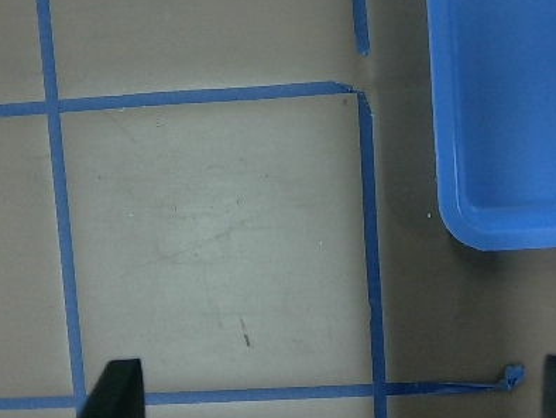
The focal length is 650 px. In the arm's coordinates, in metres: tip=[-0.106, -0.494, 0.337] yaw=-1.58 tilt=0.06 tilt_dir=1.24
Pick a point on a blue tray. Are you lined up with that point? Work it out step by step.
Blue tray: at (440, 71)
Spot straight below the gripper: (336, 164)
Offset right in the picture ≈ 0.074 m
Offset up in the picture ≈ 0.072 m
Picture right, in the arm's axes = (cos(yaw), sin(yaw)) = (cos(-1.58), sin(-1.58)) = (-0.009, -1.000)
Picture up, in the arm's axes = (-sin(yaw), cos(yaw)) = (1.000, -0.009)
Move = offset right · picture right + offset up · picture up = 0.074 · (-0.009, -1.000) + 0.072 · (1.000, -0.009) = (0.071, -0.075) m
New position = tip + move = (-0.106, -0.494) + (0.071, -0.075) = (-0.035, -0.569) m
Distance to move = √(0.071² + (-0.075)²) = 0.103 m
Lined up (within 0.02 m)? 0.103 ≥ 0.02, so no
